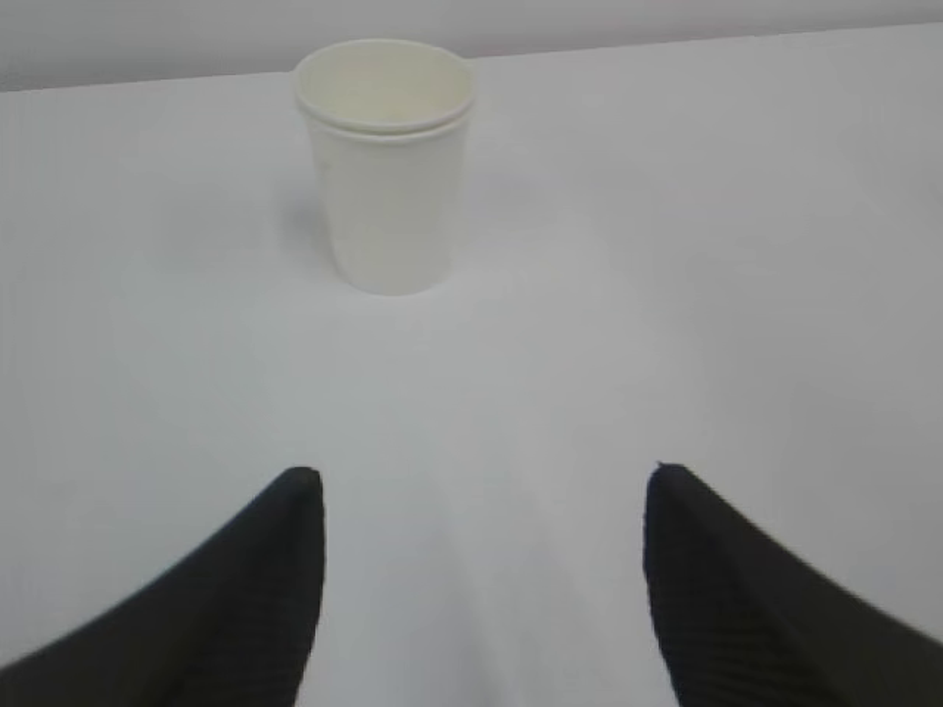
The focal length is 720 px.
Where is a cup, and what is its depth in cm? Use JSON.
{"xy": [385, 103], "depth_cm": 31.2}
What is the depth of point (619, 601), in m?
0.21
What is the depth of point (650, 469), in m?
0.25
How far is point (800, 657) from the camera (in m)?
0.07
